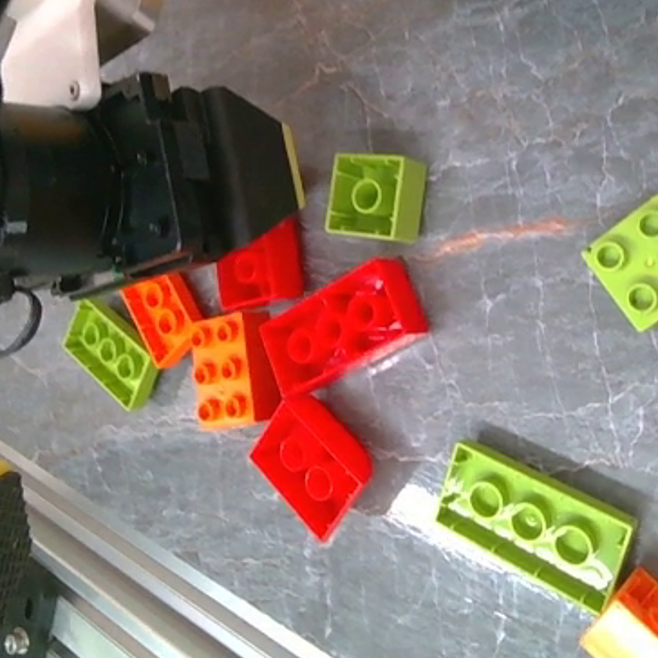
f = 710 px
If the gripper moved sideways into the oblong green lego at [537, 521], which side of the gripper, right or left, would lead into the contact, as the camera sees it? Right
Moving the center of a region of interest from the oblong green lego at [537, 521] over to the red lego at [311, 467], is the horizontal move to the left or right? Left
